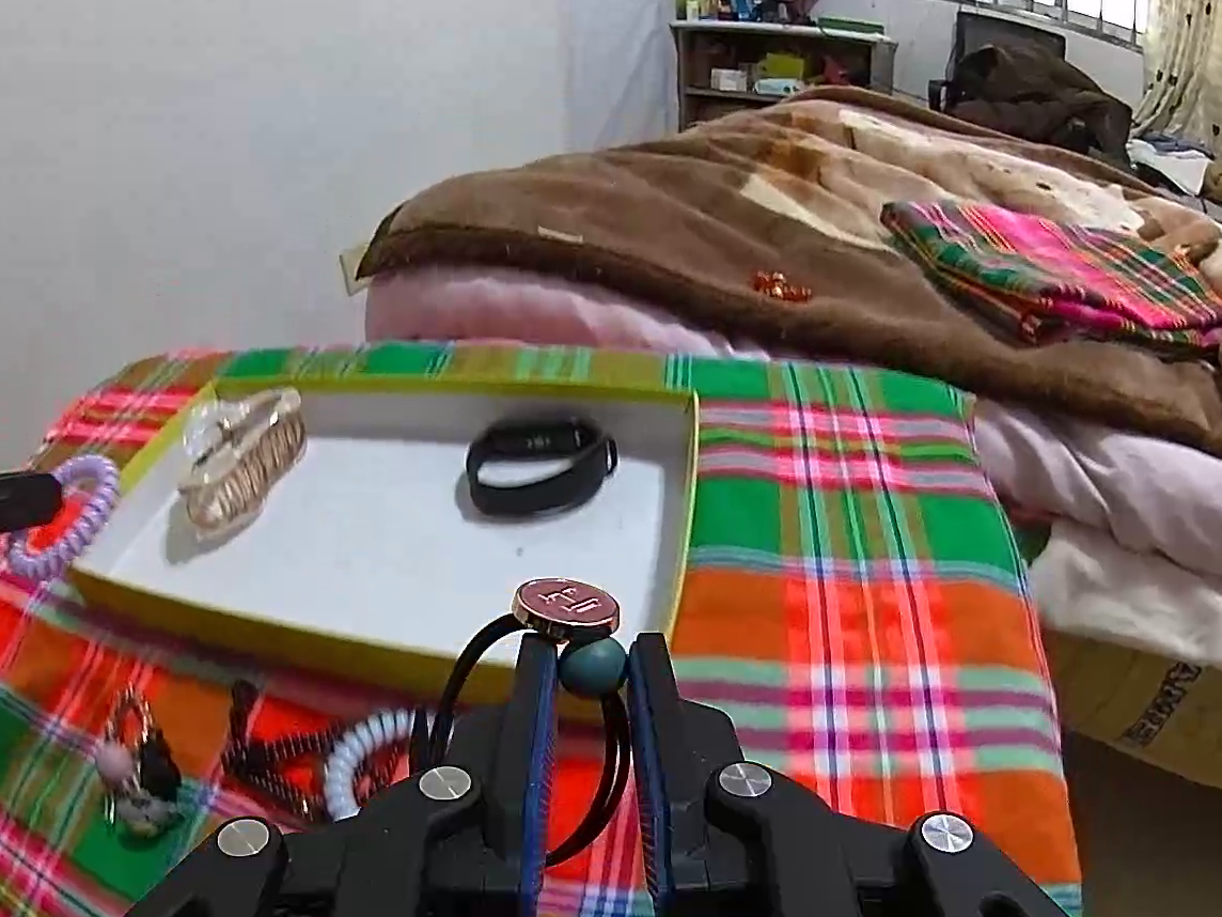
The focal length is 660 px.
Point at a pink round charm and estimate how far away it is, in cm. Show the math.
Location: (567, 604)
Edge pixels: (512, 608), (619, 608)
Apparent size = 619 - 512 = 107 px
Actual size ≈ 2.0 cm
Distance from the camera = focal length · actual size / apparent size = 660 · 2.0 / 107 = 12.3 cm
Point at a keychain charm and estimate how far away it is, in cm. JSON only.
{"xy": [141, 776], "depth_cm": 17.4}
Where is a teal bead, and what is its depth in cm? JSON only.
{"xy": [594, 664], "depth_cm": 11.3}
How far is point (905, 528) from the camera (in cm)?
25.8
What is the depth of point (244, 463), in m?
0.28
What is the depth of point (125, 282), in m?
0.82
